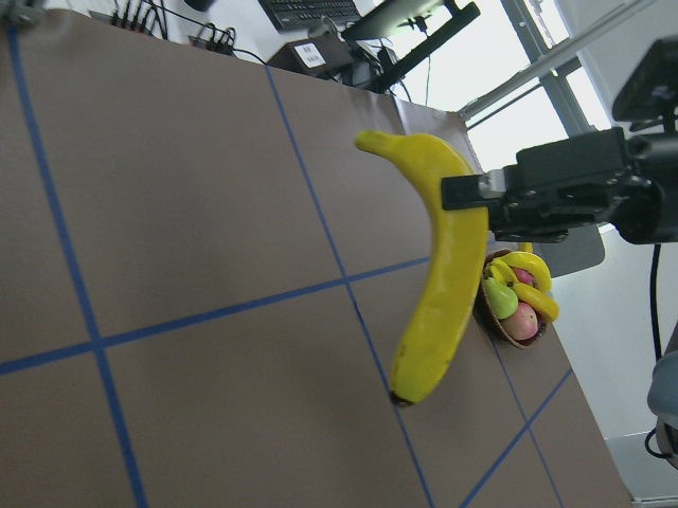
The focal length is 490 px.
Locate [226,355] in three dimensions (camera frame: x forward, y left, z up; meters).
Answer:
(0.553, 0.127, -0.111)

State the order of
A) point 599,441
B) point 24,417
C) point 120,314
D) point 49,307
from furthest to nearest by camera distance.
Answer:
point 599,441
point 120,314
point 49,307
point 24,417

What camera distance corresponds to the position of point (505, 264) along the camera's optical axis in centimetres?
103.1

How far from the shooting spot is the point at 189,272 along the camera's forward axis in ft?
1.856

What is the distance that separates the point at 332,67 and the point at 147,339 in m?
0.723

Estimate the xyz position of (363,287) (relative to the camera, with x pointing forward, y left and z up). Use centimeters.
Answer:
(76.9, -3.9, -4.9)

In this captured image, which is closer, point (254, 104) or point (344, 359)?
point (344, 359)

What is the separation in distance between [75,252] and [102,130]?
0.533ft

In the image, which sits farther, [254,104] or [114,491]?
[254,104]

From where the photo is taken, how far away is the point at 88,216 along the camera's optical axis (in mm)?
507

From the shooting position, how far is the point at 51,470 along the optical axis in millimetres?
391

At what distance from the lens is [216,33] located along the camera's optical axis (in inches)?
37.29

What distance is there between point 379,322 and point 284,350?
0.651 ft

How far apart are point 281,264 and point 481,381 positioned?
0.468 metres

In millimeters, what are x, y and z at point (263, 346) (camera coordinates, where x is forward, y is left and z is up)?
(594, 92, -109)

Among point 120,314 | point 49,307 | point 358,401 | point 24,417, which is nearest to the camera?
point 24,417

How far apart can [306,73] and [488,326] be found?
621mm

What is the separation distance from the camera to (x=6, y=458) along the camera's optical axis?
37.4 cm

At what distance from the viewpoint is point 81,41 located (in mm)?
589

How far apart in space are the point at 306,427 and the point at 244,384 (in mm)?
97

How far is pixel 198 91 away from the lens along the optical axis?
27.36 inches

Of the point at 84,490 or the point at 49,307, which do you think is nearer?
the point at 84,490

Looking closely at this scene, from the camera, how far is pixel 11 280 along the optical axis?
430mm
